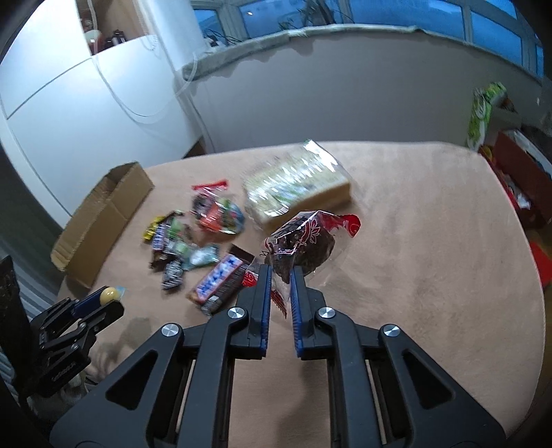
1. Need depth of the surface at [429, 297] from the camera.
13.7 centimeters
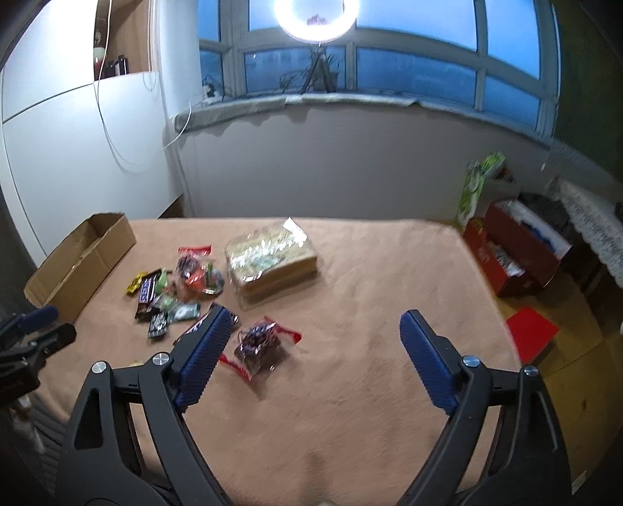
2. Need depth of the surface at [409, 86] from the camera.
116.4 centimeters
